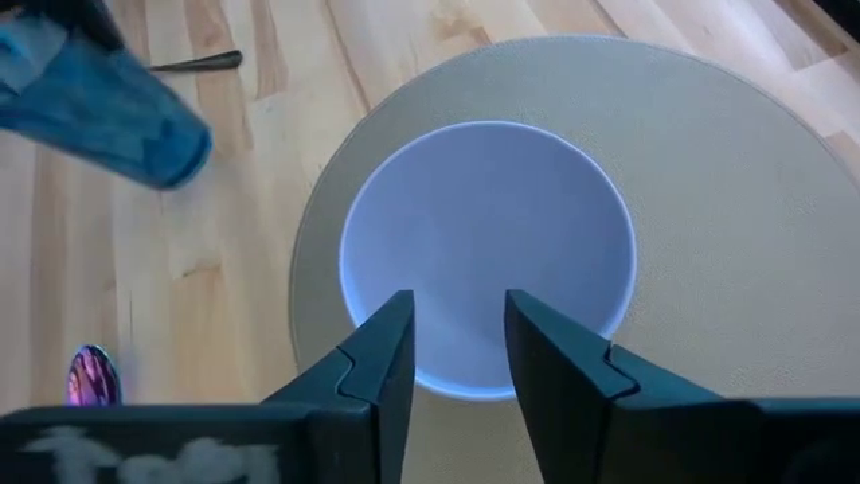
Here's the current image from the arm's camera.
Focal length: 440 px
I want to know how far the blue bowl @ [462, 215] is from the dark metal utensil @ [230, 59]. about 11.5 in
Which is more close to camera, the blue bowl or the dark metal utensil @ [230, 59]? the blue bowl
